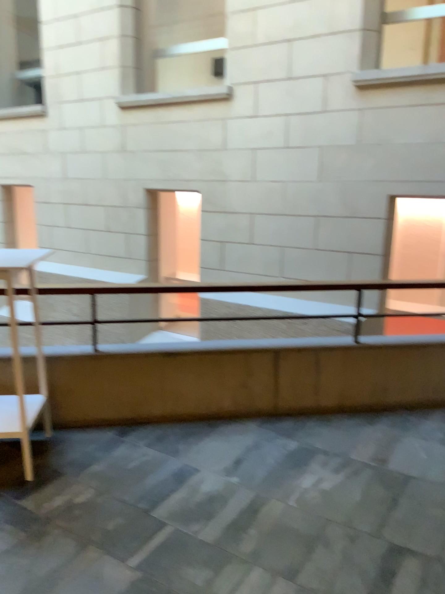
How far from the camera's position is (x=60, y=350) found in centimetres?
314

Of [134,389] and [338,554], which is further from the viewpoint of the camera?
[134,389]

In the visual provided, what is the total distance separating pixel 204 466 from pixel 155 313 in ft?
3.42

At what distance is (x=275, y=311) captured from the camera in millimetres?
3434

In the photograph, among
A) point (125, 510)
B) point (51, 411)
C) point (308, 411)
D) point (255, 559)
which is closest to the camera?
point (255, 559)

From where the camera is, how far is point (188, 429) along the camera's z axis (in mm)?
3223

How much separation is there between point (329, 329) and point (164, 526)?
1.85 meters

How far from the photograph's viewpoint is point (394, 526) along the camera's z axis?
2346 mm

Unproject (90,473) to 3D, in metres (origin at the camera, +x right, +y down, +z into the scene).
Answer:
(-0.72, 1.00, 2.70)

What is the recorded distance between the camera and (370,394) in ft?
11.8

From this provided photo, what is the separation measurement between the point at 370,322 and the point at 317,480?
55.2 inches

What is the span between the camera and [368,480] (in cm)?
270

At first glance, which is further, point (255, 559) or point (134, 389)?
point (134, 389)

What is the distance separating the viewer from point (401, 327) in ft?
12.1

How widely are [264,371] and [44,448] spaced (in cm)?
149

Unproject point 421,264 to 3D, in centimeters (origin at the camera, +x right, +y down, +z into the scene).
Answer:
(149, -19, 367)

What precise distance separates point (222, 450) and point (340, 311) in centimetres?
131

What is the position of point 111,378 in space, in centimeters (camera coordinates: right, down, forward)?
(-73, 58, 325)

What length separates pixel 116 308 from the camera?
3.24 meters

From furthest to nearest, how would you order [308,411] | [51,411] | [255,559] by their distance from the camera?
[308,411]
[51,411]
[255,559]

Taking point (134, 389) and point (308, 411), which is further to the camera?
point (308, 411)

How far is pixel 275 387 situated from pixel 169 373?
2.49ft

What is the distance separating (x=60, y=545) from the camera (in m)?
2.17
